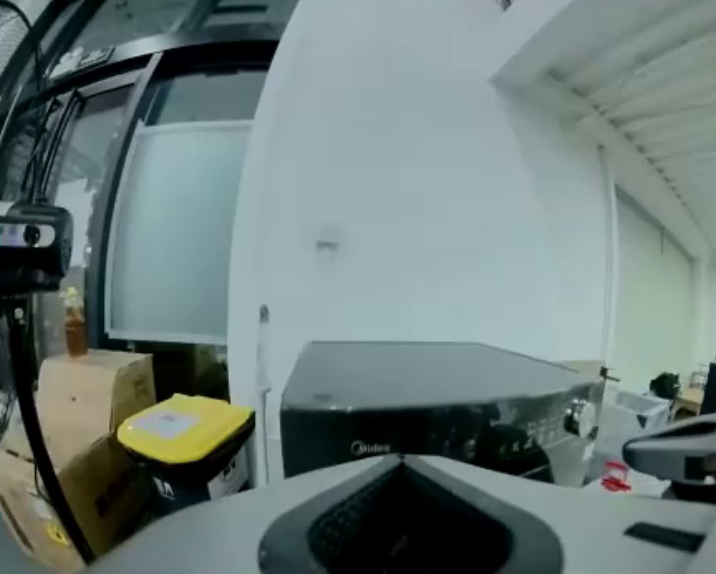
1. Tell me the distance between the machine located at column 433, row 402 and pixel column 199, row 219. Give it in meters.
About 1.500 m
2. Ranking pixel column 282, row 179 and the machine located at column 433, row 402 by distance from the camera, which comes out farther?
Pixel column 282, row 179
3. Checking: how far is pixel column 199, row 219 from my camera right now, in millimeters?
About 1299 mm
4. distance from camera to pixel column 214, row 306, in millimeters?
About 1280 mm
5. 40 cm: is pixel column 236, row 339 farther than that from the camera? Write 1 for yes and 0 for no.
1
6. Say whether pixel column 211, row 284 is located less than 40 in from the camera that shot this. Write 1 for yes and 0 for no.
0
